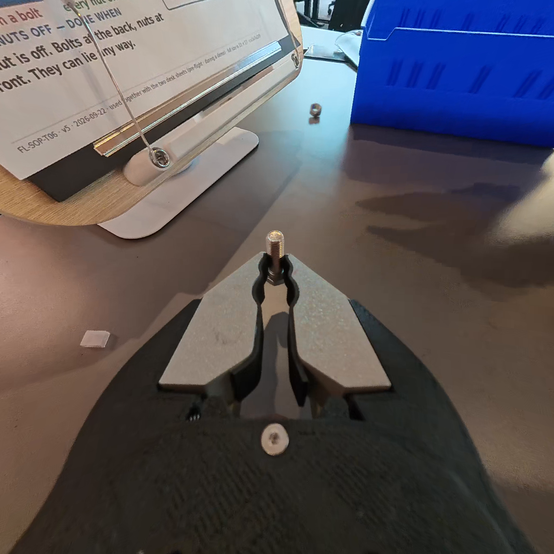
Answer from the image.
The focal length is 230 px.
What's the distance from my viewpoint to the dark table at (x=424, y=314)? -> 18.3 centimeters
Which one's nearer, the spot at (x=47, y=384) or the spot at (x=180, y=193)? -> the spot at (x=47, y=384)
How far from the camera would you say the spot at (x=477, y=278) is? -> 20.0 centimeters
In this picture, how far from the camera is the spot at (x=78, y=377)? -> 16.2 centimeters
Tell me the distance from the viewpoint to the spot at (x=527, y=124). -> 28.1 centimeters
